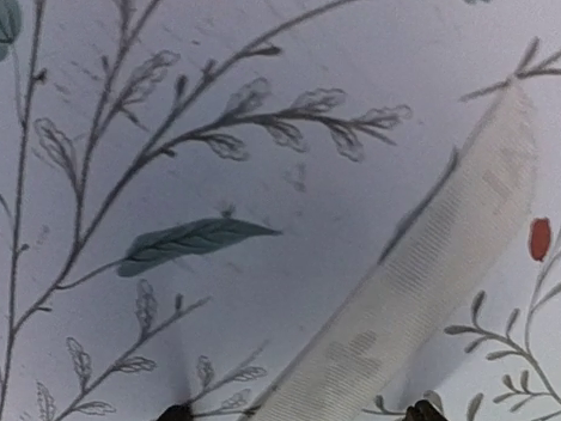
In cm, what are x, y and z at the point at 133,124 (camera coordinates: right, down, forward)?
(-2.9, -1.7, 7.5)

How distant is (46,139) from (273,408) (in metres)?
0.081

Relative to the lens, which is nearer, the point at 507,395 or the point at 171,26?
the point at 171,26

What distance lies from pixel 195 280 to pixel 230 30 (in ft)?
0.165

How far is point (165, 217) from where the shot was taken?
0.261 feet

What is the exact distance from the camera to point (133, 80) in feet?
0.237

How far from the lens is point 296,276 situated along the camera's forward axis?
0.276 ft

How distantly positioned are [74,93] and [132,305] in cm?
4.7

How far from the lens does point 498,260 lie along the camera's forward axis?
0.085 m

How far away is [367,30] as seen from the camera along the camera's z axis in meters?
0.072

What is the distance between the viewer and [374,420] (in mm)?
96

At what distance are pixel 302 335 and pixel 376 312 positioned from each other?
1.7 cm

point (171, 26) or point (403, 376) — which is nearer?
point (171, 26)

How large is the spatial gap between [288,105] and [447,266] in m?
0.049

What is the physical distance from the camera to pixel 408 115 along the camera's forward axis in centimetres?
7.6

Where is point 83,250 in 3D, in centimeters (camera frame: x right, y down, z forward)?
(-4.3, 0.9, 8.1)

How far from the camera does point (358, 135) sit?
0.252 feet

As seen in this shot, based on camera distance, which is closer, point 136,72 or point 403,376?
point 136,72

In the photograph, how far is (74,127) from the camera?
74mm

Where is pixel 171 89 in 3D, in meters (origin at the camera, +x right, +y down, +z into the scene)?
(-0.021, -0.023, 0.073)

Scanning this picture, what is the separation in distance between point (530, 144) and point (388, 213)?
3.7 cm
